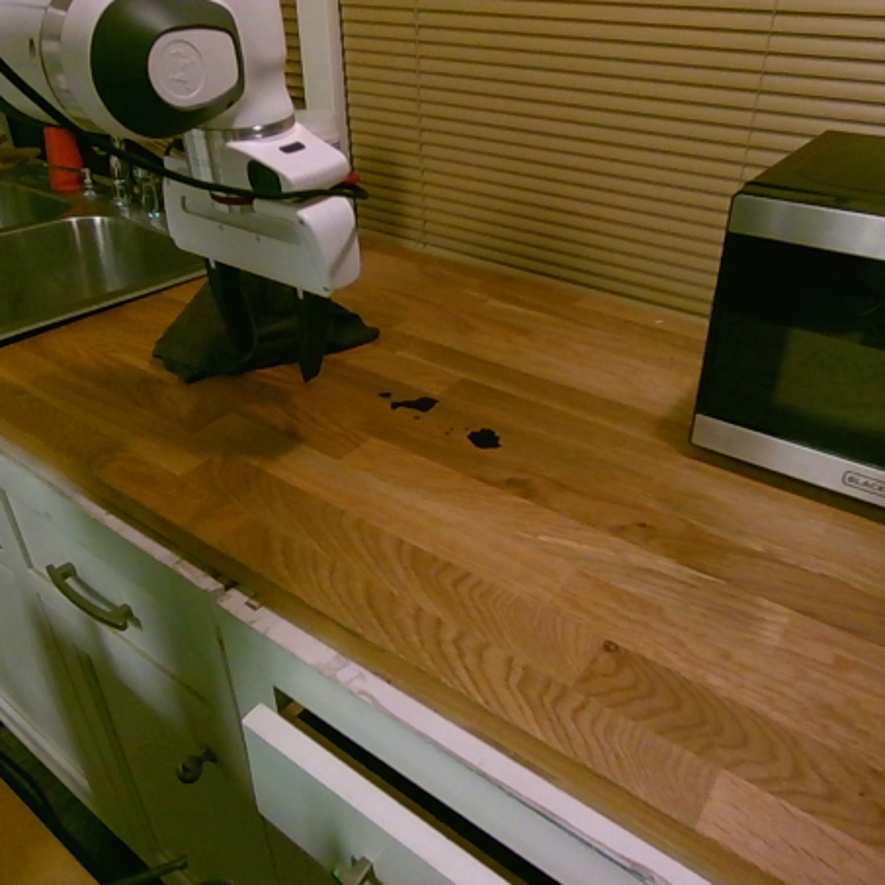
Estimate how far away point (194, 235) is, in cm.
67.3
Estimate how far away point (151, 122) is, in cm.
48.8
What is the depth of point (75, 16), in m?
0.459
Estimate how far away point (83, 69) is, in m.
0.464
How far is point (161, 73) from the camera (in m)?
0.472
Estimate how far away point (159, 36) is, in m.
0.462
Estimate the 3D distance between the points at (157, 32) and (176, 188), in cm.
20.8
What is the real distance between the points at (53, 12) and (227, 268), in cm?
25.1
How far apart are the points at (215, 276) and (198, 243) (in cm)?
3.4
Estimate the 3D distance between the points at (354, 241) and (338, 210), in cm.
2.8
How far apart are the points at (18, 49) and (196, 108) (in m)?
0.113
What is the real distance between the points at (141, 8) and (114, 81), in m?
0.045
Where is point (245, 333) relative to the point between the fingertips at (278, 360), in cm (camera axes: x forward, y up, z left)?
1.0, 2.7, 3.4
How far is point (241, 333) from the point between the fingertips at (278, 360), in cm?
4.5
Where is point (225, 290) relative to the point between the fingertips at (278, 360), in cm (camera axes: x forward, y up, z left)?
-2.3, 6.2, 4.2
